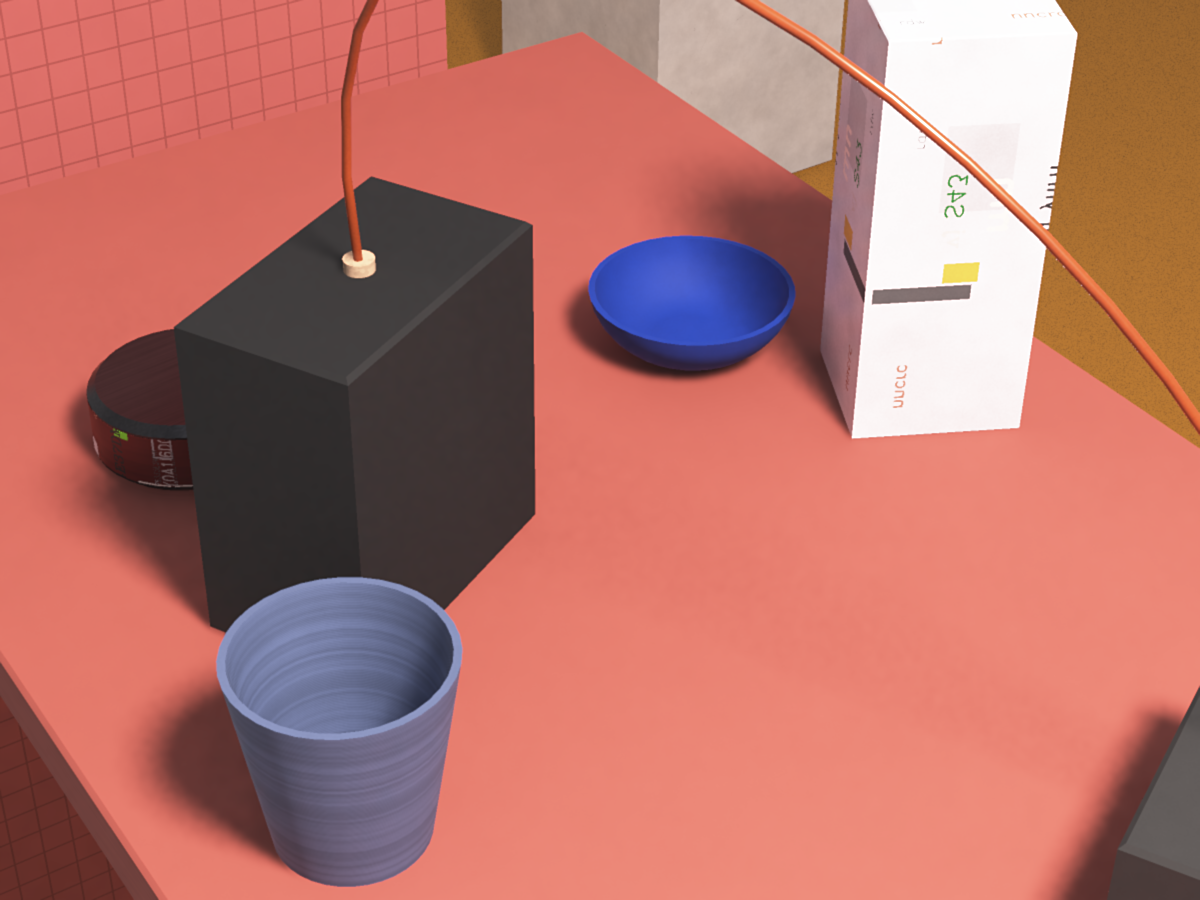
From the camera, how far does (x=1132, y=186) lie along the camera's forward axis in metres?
3.010

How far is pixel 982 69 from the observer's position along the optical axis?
35.70 inches

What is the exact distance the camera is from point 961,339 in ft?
3.230

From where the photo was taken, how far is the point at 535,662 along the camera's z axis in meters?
0.886

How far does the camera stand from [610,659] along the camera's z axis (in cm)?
88.8

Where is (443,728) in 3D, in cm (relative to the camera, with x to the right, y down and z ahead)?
(-5.3, 9.5, 76.2)

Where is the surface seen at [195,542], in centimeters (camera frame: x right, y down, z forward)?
(-17.1, 3.9, 94.5)

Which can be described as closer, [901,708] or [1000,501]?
[901,708]

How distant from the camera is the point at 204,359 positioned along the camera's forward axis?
0.815 meters

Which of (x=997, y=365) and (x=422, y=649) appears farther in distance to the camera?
(x=997, y=365)

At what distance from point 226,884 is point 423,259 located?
24.3 centimetres

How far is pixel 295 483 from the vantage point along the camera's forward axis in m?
0.826

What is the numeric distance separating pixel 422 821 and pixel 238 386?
0.171 m

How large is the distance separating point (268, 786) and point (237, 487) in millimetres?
132

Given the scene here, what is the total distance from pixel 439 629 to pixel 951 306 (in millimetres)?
310

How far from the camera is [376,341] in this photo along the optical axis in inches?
31.66

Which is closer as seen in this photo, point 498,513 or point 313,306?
point 313,306
